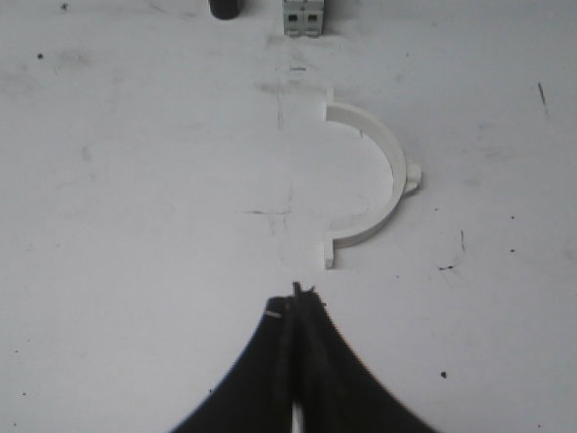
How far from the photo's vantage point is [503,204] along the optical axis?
0.367m

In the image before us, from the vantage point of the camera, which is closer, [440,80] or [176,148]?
[176,148]

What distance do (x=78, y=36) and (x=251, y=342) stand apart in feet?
1.447

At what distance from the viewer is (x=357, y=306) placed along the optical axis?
13.22 inches

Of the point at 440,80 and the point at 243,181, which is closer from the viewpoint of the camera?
the point at 243,181

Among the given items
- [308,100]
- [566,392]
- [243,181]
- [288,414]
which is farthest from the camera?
[308,100]

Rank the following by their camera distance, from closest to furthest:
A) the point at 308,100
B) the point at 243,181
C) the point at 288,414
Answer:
the point at 288,414
the point at 243,181
the point at 308,100

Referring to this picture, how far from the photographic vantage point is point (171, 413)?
30.8cm

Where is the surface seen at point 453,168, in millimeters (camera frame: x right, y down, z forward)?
(131, -38, 381)

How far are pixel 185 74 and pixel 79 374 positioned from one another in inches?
10.06

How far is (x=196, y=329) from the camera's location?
33.0 centimetres

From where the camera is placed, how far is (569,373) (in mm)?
316

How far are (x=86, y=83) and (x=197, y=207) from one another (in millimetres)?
161

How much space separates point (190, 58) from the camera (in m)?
0.431

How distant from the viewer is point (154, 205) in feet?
1.210

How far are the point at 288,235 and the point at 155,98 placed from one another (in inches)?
6.76

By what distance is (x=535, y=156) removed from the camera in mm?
385

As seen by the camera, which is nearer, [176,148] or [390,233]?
[390,233]

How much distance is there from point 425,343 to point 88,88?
343 millimetres

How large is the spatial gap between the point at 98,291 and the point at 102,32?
24.9 cm

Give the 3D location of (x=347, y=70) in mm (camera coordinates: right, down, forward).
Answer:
(53, -130, 424)

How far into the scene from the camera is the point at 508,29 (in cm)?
44.2

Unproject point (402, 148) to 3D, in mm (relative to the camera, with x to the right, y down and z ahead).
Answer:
(93, -56, 390)
